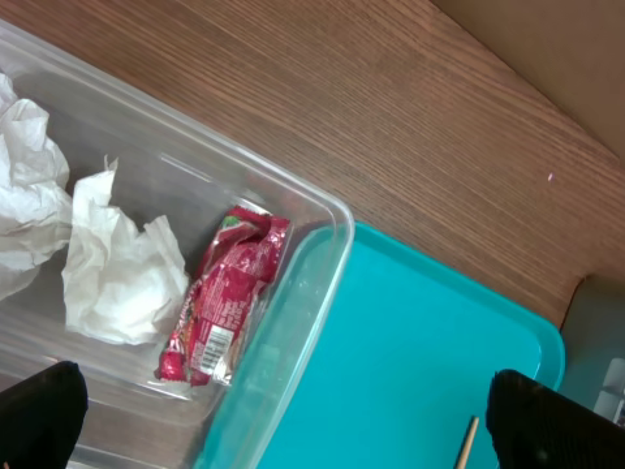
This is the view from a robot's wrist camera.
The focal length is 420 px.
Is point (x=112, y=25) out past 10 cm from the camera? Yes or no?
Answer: Yes
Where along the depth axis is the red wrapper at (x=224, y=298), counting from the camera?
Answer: 29.8 cm
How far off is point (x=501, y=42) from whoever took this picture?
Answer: 38.5 cm
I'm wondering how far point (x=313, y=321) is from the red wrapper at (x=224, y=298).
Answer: 8.5 cm
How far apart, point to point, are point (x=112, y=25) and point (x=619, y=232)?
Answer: 51.7 cm
